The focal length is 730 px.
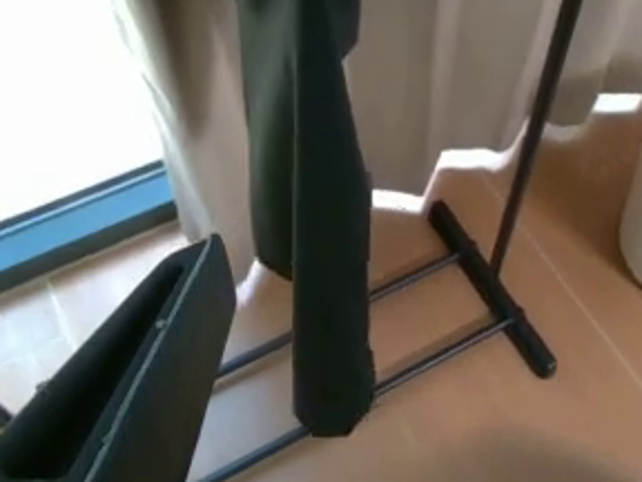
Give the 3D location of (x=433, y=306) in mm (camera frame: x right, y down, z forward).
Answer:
(210, 124, 1341)

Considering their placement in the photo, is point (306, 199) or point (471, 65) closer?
point (306, 199)

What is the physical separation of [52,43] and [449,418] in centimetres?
85.7

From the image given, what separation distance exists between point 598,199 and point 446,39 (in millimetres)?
539

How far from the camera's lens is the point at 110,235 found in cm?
141.3

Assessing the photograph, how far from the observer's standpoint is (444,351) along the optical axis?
1.285 m

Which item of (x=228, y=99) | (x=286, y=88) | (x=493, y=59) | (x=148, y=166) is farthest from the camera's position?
(x=148, y=166)

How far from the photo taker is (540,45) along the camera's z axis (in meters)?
1.258

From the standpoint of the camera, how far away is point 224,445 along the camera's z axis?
122.5 centimetres

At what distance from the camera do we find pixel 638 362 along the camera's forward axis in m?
1.259

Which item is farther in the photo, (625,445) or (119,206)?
(119,206)

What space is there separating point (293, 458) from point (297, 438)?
3.3 centimetres

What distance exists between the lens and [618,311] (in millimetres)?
1317

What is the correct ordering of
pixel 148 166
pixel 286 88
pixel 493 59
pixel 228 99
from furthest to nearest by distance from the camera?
pixel 148 166, pixel 493 59, pixel 228 99, pixel 286 88

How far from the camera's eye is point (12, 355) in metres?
1.334

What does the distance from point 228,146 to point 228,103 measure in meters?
0.068

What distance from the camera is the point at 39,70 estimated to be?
1.208 m

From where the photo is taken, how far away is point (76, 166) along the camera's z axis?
4.590 ft

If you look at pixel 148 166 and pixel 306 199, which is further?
pixel 148 166

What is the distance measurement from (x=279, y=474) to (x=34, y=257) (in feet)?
1.891

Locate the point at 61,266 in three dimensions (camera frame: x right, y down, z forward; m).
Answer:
(-0.464, 0.051, 1.419)

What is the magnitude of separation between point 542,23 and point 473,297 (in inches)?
19.78

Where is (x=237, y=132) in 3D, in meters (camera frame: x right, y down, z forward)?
(-0.119, -0.158, 1.125)
